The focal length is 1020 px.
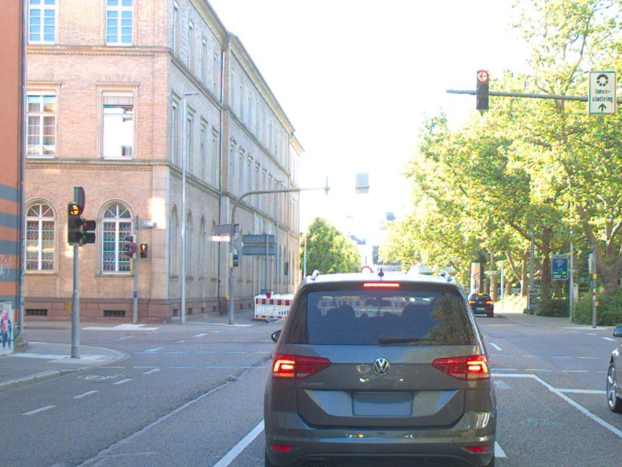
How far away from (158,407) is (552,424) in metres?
5.08

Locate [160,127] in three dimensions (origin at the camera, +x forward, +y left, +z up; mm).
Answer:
(40525, 5797, 3903)

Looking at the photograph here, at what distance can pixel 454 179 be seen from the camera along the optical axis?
66.0 m

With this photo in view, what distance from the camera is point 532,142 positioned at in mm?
44615

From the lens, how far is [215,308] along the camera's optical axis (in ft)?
169

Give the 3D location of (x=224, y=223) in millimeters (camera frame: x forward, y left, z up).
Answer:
(52720, 4365, 485)

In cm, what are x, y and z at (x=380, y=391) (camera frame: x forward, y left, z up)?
(720, -49, -107)

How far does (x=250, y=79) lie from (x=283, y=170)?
18.8 metres

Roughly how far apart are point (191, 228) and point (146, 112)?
22.4 feet

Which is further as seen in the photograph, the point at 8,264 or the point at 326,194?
the point at 326,194

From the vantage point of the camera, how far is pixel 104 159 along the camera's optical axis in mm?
40720

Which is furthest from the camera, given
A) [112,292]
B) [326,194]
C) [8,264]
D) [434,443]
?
[326,194]

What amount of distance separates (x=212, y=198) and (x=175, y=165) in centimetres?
894

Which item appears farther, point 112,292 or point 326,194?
point 326,194

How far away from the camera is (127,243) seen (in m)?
43.5

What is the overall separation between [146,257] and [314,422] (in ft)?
110

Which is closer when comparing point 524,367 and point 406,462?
point 406,462

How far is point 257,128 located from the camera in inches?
2571

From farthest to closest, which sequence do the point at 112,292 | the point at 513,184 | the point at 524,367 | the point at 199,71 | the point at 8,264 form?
the point at 513,184 → the point at 199,71 → the point at 112,292 → the point at 8,264 → the point at 524,367

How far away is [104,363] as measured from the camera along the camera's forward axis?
21.3m

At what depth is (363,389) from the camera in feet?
23.6

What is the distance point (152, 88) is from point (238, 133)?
16222 millimetres

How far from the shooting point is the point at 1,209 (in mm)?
22301
